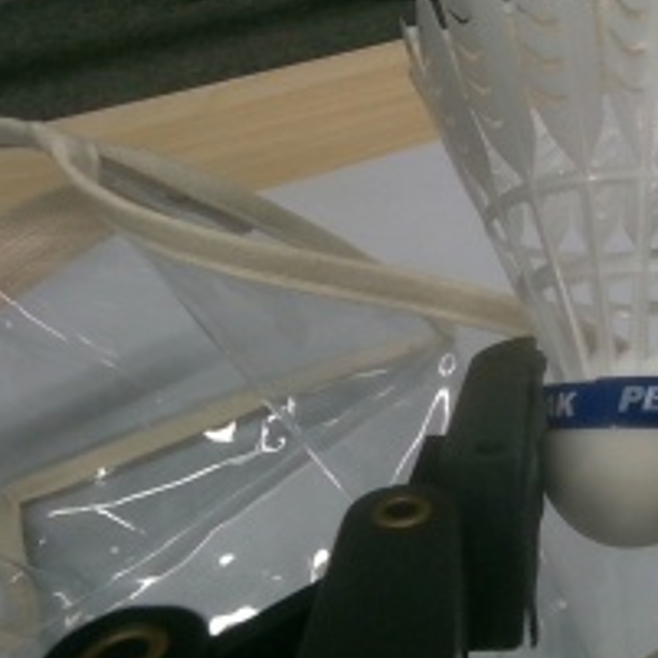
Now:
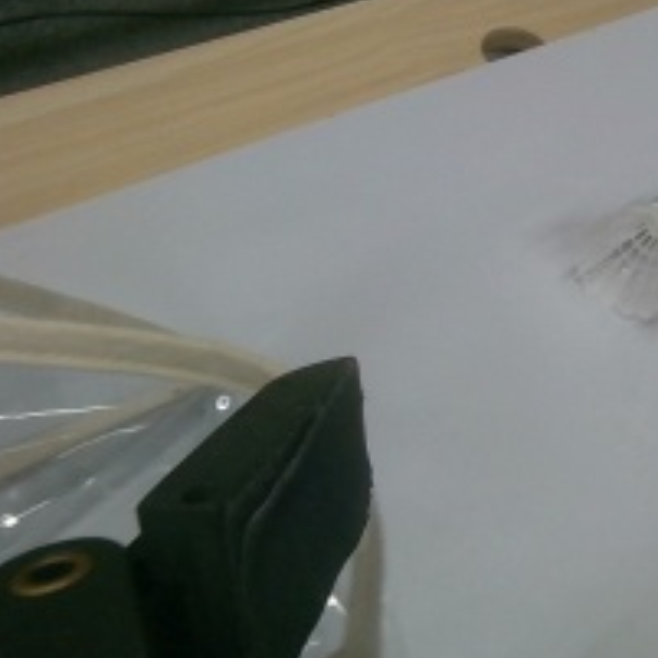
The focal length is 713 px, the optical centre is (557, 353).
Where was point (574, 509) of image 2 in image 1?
out of view
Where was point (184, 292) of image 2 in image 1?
[420, 259]
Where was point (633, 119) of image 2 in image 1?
out of view
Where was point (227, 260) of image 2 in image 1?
[457, 233]
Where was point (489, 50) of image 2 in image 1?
out of view
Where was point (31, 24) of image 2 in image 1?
out of view
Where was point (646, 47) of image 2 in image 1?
out of view
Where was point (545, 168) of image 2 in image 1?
out of view
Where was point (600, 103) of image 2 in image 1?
out of view
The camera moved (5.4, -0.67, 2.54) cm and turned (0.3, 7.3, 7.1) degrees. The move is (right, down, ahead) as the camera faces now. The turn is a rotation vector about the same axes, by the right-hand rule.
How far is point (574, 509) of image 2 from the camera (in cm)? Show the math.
In image 1: out of view, so can't triangulate
Depth ≈ 33.8 cm
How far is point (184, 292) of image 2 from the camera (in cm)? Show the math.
In image 1: (420, 259)
Lens distortion: small
With the camera's turn undone = (420, 259) rotated by (-0.3, -7.3, -7.1) degrees = (312, 284)
Parallax in x = 312 - 184 = 128 px
Pixels from centre = 312 - 557 = -245 px
Depth = (focal length * move right - pixels from centre * move ahead) / parallax = (713 * 5.4 - (-245) * 2.54) / 128 = (3850.2 - (-622.3)) / 128 = 4472.5 / 128 = 34.9 cm
